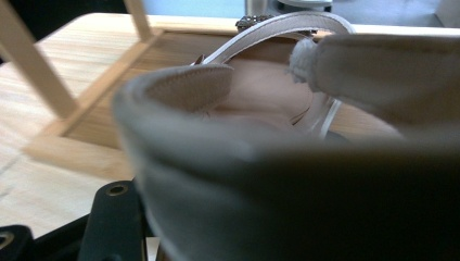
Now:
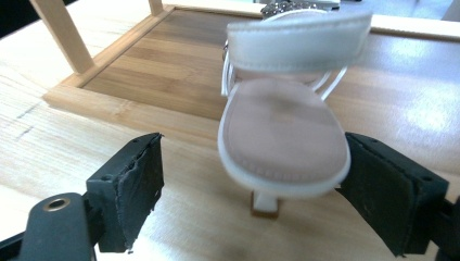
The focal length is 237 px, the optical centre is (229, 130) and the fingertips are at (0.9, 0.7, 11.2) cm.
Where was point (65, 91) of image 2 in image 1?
[47, 143]
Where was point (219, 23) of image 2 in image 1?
[212, 46]
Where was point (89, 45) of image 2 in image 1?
[75, 80]
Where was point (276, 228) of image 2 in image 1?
out of view
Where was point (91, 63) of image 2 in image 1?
[75, 106]
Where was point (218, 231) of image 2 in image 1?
out of view
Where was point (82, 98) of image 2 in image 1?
[66, 150]
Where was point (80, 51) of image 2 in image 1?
[61, 95]
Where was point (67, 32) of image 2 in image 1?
[44, 75]
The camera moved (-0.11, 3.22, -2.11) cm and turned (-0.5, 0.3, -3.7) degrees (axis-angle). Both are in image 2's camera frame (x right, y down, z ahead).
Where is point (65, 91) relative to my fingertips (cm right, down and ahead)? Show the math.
Same point in image 1: (47, 143)
Lens distortion: small
Without the rotation = (47, 143) rotated by (0.5, -0.3, 3.7) degrees = (45, 129)
Parallax in y = 129 - 91 = 38 px
Pixels from centre = 129 - 130 = -1 px
Depth = (focal length * move down - pixels from centre * move ahead) / parallax = (237 * 3.22 - (-1) * (-2.11)) / 38 = (763.14 - 2.11) / 38 = 761.03 / 38 = 20.0 cm
Right of the camera ~ -14.0 cm
Down from the camera ~ -3.3 cm
Offset = (right, down, depth) - fingertips = (-14.0, -3.3, 20.0) - (0.9, 0.7, 11.2) = (-14.9, -4.0, 8.8) cm
Between the fingers? no
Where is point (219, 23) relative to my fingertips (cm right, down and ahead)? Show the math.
Same point in image 1: (212, 46)
Lens distortion: small
Without the rotation = (212, 46) rotated by (0.5, -0.3, 3.7) degrees = (216, 43)
Parallax in y = 43 - 23 = 20 px
Pixels from centre = 43 - 130 = -87 px
Depth = (focal length * move down - pixels from centre * move ahead) / parallax = (237 * 3.22 - (-87) * (-2.11)) / 20 = (763.14 - 183.57) / 20 = 579.57 / 20 = 29.0 cm
Right of the camera = (x - centre x) * depth / focal length = (219 - 229) * 29.0 / 237 = -1.2 cm
Down from the camera = (y - centre y) * depth / focal length = (23 - 130) * 29.0 / 237 = -13.1 cm
Offset = (right, down, depth) - fingertips = (-1.2, -13.1, 29.0) - (0.9, 0.7, 11.2) = (-2.1, -13.8, 17.8) cm
Between the fingers? no
